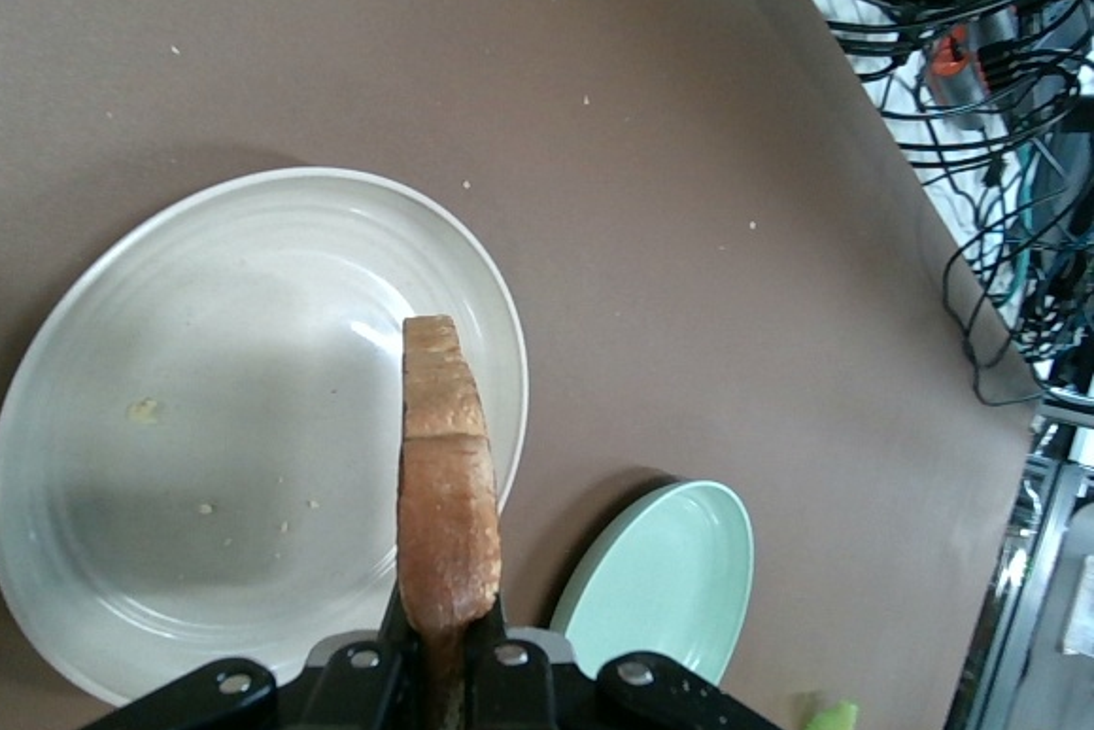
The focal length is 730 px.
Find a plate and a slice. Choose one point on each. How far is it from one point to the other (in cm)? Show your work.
Plate: pixel (112, 485), depth ≈ 23.8 cm
Slice: pixel (446, 485), depth ≈ 12.9 cm
Difference across the image ≈ 12.0 cm
Depth difference = 23.8 - 12.9 = 10.9 cm
Total distance = sqrt(difference across the image^2 + depth difference^2) = sqrt(12.0^2 + 10.9^2) = 16.2 cm
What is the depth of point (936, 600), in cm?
98.4
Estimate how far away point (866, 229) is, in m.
0.60
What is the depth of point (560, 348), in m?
0.38
